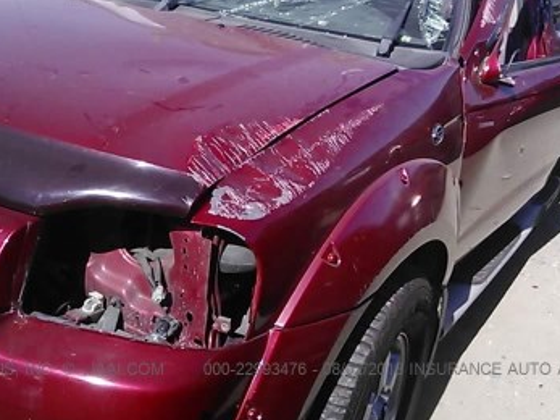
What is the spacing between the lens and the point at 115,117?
2.10m

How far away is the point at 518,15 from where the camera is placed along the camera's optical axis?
11.8ft

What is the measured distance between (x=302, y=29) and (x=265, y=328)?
1.36 metres

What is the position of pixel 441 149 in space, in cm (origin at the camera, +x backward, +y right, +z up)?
(-274, 49, 19)

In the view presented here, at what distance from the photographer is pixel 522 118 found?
3462mm

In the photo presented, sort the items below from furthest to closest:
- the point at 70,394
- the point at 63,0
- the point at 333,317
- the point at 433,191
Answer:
the point at 63,0
the point at 433,191
the point at 333,317
the point at 70,394

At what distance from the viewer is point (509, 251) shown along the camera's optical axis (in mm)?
4003

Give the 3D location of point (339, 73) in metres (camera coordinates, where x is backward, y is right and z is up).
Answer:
(-2.62, 0.18, 0.40)

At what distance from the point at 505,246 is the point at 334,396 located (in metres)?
2.00

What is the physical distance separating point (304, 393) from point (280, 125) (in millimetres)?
659

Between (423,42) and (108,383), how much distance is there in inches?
67.2

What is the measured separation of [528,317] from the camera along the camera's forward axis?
4.23m

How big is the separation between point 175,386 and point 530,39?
2.58m

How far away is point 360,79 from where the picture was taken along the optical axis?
8.51 ft

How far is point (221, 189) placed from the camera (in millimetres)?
1959

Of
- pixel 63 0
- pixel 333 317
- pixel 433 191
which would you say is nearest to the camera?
pixel 333 317

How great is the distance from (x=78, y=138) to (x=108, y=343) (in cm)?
48

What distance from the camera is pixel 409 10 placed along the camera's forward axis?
3.11 metres

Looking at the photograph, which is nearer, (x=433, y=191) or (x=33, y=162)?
(x=33, y=162)

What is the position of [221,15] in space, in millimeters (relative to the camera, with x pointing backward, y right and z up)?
(-3110, -207, 695)

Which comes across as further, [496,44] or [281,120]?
[496,44]

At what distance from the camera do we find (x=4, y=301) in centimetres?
187

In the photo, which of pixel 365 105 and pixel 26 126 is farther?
pixel 365 105
